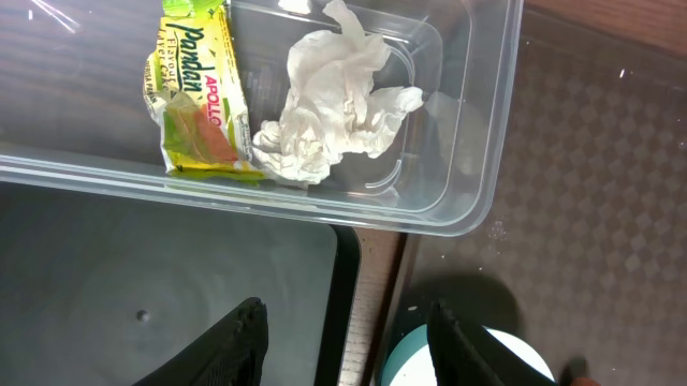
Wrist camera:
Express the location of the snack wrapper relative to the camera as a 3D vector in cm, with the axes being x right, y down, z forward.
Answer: [-9.5, -6.0, 21.9]
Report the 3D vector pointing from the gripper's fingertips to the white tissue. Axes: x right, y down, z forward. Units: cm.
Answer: [-0.3, -7.8, 11.4]
